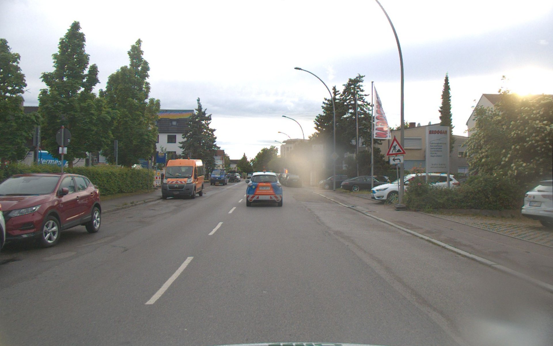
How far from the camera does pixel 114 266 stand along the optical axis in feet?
25.7

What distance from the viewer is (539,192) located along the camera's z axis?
1336 cm

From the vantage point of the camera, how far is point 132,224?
14.8 metres

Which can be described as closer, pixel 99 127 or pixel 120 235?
pixel 120 235

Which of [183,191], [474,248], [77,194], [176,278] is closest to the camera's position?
[176,278]

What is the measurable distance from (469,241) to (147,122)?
92.6 feet

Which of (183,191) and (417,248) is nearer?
(417,248)

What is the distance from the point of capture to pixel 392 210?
63.1 feet

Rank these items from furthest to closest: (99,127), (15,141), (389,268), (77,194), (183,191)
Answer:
(183,191) > (99,127) > (15,141) > (77,194) > (389,268)

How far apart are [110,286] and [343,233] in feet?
22.7

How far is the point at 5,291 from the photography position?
6.25m

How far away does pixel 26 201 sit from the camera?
988 centimetres

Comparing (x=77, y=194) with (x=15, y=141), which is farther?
(x=15, y=141)

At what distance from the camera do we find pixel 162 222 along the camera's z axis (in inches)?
603

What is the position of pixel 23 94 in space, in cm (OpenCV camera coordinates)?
(-944, -264, 1706)

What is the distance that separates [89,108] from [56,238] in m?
13.8

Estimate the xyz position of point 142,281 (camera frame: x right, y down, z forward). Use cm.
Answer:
(-200, 153, 671)

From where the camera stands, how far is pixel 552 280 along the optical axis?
6814 millimetres

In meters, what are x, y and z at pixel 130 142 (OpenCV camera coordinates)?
(-10.49, -1.82, 32.45)

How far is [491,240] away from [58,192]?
1009cm

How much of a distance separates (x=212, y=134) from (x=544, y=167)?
59.5m

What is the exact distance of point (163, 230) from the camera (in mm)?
12933

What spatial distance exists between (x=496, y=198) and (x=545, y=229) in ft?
20.1
